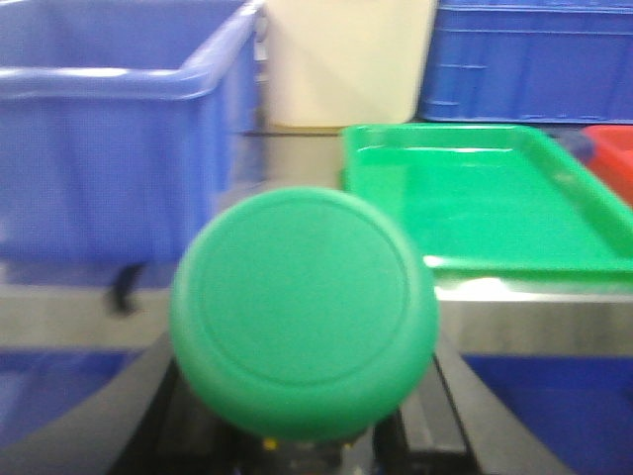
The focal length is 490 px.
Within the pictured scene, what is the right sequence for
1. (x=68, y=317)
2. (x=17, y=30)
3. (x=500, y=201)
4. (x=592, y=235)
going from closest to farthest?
1. (x=68, y=317)
2. (x=592, y=235)
3. (x=500, y=201)
4. (x=17, y=30)

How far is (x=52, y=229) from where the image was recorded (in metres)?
0.385

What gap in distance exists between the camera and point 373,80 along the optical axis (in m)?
0.687

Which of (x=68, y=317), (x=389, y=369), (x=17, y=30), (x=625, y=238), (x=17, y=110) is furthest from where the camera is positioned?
(x=17, y=30)

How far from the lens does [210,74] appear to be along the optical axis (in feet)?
1.169

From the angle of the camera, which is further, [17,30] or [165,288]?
[17,30]

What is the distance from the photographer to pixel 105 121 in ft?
1.119

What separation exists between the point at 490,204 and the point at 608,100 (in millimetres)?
356

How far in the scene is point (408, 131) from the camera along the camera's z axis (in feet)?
2.132

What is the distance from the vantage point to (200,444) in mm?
83

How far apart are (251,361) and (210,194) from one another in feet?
1.221

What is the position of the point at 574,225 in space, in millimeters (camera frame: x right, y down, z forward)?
(271, 8, 489)

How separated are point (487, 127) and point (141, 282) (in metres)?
0.490

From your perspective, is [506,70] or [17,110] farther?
[506,70]

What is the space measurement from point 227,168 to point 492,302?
0.306 m

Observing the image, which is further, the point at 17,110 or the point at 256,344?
the point at 17,110

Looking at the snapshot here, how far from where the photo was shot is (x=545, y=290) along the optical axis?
38.1 cm

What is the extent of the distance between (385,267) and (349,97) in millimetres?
649

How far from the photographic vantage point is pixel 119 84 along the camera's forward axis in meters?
0.324

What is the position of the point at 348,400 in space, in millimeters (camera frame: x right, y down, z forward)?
(6, 25, 68)

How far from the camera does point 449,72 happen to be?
70.9cm

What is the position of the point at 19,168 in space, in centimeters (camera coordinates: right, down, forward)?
(-20.7, -3.5, 35.9)
